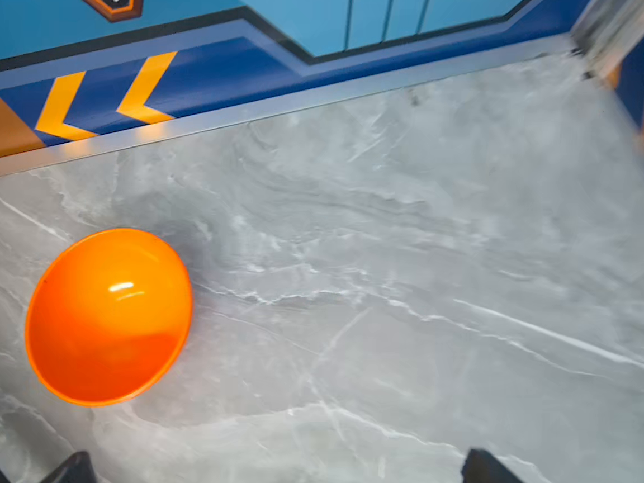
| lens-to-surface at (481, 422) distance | 10.9 inches. |
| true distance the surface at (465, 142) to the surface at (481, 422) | 8.8 inches. |
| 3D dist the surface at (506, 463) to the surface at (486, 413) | 1.2 inches. |
